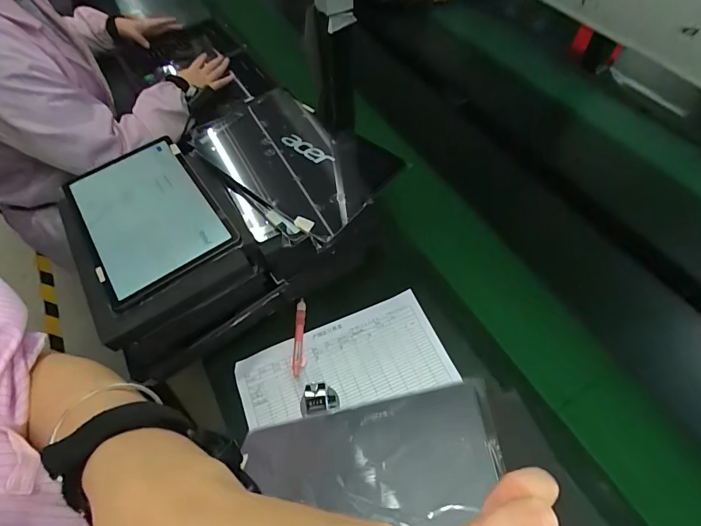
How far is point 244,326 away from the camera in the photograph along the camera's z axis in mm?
575

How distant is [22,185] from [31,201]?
0.144 ft

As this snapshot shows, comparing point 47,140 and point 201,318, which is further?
point 47,140

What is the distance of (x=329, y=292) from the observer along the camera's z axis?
0.646 m

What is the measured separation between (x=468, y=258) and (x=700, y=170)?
2.457ft

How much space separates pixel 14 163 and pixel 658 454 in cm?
129.6

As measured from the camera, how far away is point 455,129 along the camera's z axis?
1.260 metres

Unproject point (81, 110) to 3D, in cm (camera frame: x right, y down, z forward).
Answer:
(-50.7, -28.8, 74.2)

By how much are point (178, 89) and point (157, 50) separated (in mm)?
388

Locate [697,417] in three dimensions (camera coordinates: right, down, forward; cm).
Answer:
(52.7, 23.5, 59.8)

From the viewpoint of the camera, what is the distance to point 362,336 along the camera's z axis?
1.987ft

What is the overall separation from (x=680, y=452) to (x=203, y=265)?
2.469 feet

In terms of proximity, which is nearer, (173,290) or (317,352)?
(173,290)

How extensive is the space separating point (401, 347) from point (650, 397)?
16.45 inches

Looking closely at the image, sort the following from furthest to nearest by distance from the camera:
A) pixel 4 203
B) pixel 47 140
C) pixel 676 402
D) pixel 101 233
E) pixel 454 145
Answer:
1. pixel 454 145
2. pixel 4 203
3. pixel 47 140
4. pixel 676 402
5. pixel 101 233

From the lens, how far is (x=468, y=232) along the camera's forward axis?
30.68 inches

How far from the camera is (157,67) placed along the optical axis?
1159 mm

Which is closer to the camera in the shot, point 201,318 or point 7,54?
point 201,318

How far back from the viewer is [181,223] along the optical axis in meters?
0.523

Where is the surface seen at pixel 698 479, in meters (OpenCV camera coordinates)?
(0.516, 0.322, 0.584)

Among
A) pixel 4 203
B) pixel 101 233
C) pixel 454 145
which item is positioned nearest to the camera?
pixel 101 233

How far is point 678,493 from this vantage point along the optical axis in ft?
1.944

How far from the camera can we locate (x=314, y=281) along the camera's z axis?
0.619 m
